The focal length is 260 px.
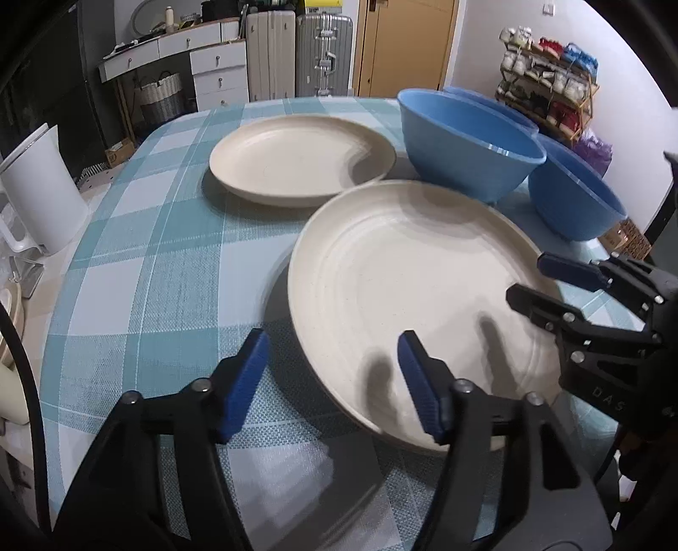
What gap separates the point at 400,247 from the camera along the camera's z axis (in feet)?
0.703

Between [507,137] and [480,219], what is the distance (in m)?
0.179

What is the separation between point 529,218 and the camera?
287 mm

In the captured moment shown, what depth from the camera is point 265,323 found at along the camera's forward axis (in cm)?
17.7

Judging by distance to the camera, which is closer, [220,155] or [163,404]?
[163,404]

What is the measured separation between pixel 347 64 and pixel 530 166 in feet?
6.647

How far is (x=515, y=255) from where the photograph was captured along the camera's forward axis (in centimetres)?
20.6

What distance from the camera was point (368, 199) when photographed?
0.220 metres

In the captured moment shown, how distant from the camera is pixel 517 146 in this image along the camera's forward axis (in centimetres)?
26.2

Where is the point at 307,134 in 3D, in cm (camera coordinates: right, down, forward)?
(-3.8, -19.7, 35.5)

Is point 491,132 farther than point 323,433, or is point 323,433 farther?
point 491,132

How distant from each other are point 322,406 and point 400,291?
0.325 feet

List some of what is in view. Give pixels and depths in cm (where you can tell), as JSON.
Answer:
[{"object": "cream plate", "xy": [407, 288], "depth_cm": 19.0}, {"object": "shoe rack", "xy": [544, 88]}]

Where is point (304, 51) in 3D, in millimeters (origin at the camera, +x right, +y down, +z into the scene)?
(-212, -1583, 1425)

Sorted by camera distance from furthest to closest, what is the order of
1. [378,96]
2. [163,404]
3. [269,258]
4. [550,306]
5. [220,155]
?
[378,96] → [220,155] → [269,258] → [550,306] → [163,404]

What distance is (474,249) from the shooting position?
0.219 meters

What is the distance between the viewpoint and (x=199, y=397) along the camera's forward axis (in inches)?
2.52

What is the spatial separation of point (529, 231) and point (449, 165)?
159 millimetres
